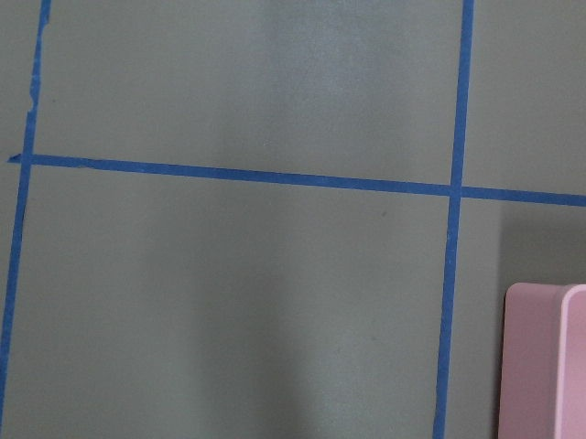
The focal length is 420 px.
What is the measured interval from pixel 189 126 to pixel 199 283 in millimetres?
147

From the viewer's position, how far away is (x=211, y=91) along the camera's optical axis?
1.304 ft

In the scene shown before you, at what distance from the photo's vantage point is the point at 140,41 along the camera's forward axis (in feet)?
1.319

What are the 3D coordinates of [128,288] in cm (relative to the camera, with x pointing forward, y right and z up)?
(39.3, -15.3, -6.5)

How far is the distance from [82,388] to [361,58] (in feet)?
1.314

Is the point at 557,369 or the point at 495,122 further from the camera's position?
the point at 495,122

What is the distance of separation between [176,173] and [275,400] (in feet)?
0.745

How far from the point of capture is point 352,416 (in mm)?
380

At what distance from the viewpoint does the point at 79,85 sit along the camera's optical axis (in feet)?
1.321

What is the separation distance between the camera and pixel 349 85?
39.3 centimetres

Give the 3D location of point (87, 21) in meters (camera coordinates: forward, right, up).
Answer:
(0.405, -0.198, 0.189)

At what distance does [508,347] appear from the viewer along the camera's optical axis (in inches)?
14.08

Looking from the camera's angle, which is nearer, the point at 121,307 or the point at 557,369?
the point at 557,369

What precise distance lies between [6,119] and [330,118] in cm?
30.9

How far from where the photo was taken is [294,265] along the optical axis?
1.271 ft

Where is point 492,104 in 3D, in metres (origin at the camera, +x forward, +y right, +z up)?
(0.387, 0.181, 0.104)

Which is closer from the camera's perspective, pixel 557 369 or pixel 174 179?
pixel 557 369

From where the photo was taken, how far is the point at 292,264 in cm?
38.8

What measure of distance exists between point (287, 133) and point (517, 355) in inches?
10.62

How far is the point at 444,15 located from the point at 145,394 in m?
0.447

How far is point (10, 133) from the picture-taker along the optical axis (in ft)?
1.323
